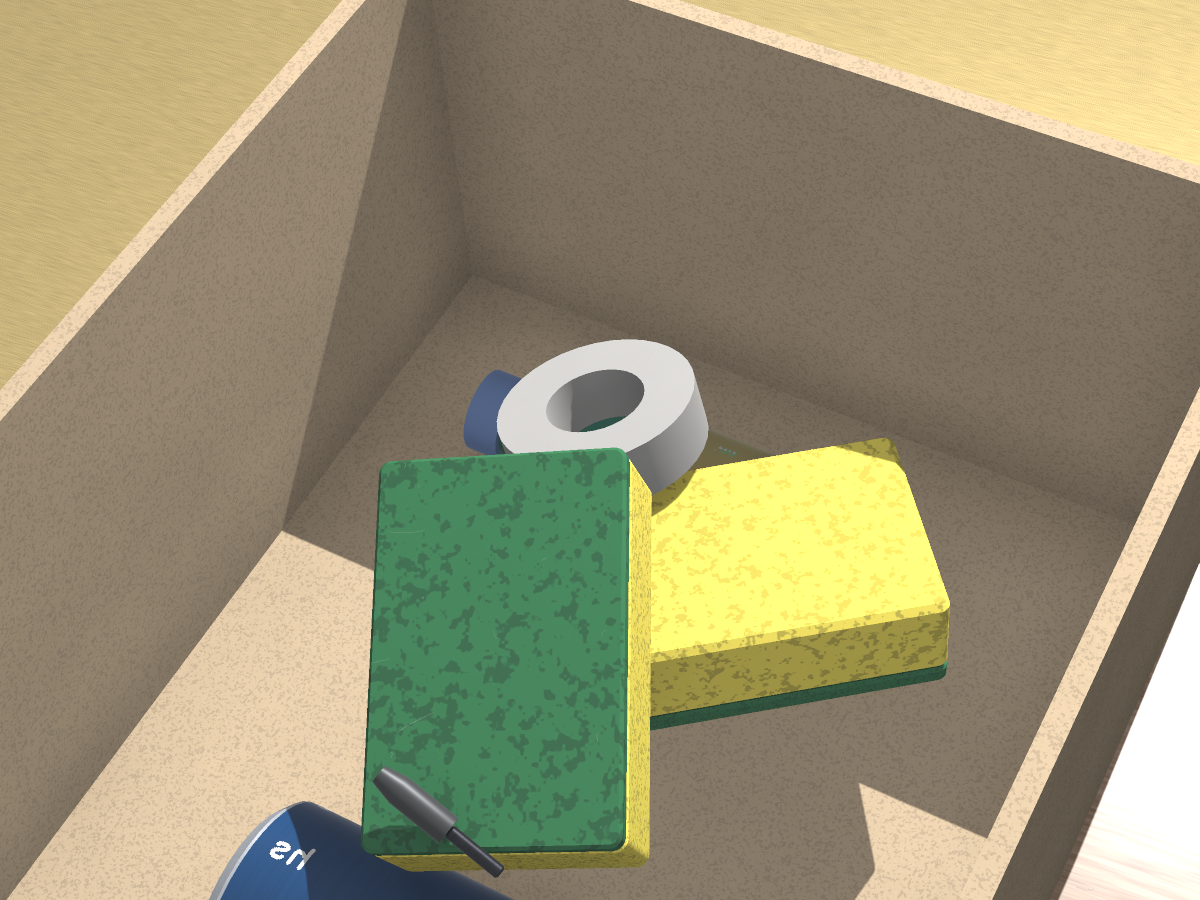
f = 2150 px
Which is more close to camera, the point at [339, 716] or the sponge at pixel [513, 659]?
The sponge at pixel [513, 659] is nearer.
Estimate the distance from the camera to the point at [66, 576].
Estimated at 648 millimetres.
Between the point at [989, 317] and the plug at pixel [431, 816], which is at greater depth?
The point at [989, 317] lies farther out.
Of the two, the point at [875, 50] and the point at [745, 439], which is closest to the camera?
The closer one is the point at [745, 439].
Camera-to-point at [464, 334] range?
818 millimetres, roughly.
